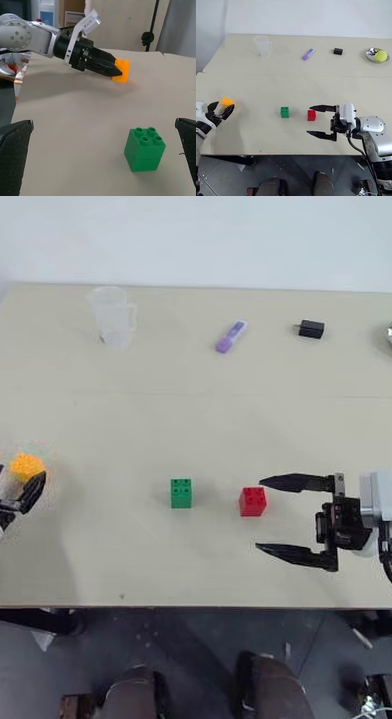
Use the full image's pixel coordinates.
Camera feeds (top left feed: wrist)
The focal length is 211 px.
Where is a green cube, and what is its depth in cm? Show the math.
Position in the image: (144, 148)
Opposite edges: (145, 128), (145, 171)
Size in pixels = 171 − 128 = 43 px
Real size ≈ 4.9 cm
Depth = focal length × real size ÷ size in pixels = 211 × 4.9 ÷ 43 = 24.0 cm
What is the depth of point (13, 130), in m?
0.083
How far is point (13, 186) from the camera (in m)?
0.078
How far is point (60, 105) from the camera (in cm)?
34.8
